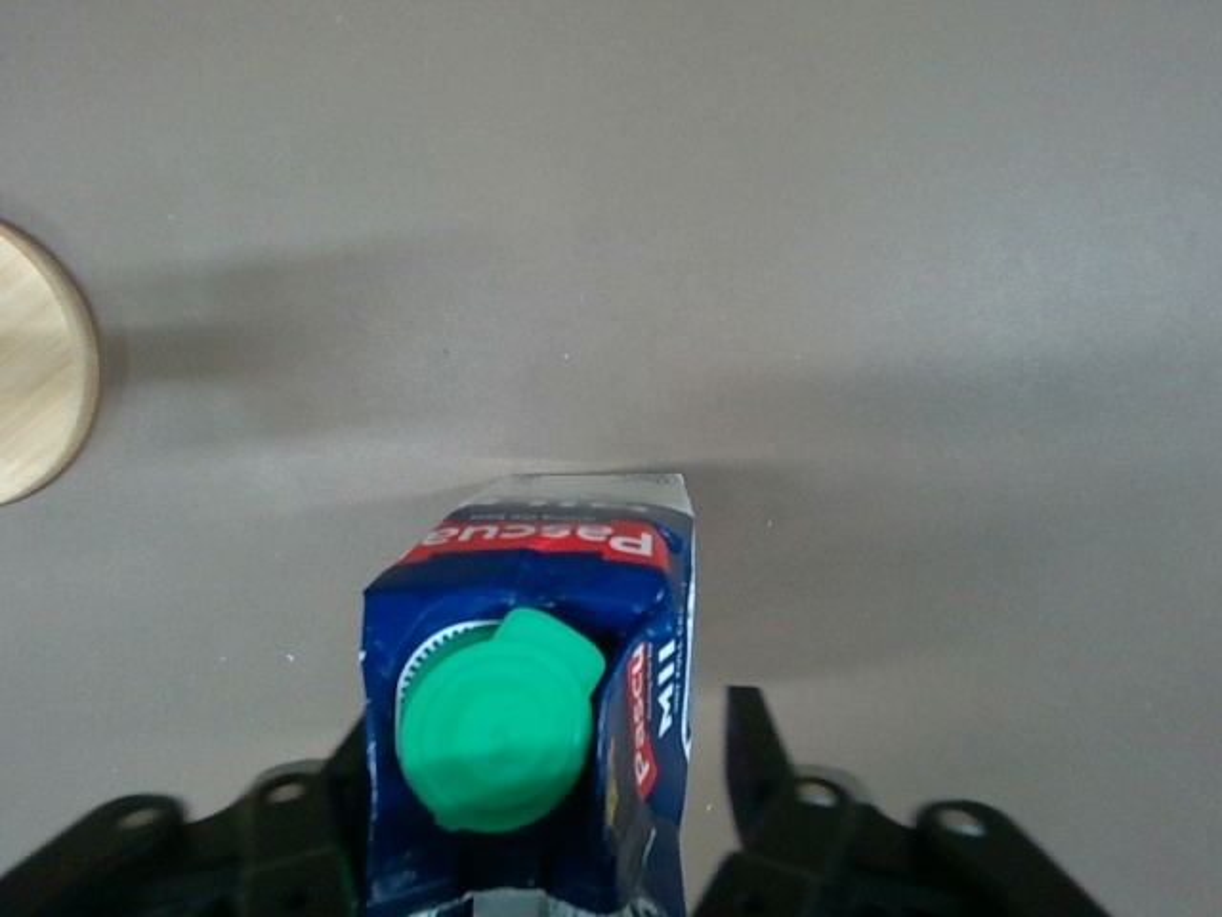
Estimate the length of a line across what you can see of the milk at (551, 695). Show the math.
Physical span ≈ 6.1 cm
Endpoints: (365, 695), (690, 695)
Apparent span = 690 − 365 = 325 px
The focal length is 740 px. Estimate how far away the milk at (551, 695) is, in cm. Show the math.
Depth = focal length × physical span ÷ apparent span = 740 × 6.1 ÷ 325 = 13.9 cm
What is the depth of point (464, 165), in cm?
29.5
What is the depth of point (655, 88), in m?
0.290
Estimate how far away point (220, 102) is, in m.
0.293
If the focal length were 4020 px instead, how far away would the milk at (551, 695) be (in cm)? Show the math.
Depth = focal length × physical span ÷ apparent span = 4020 × 6.1 ÷ 325 = 75.5 cm
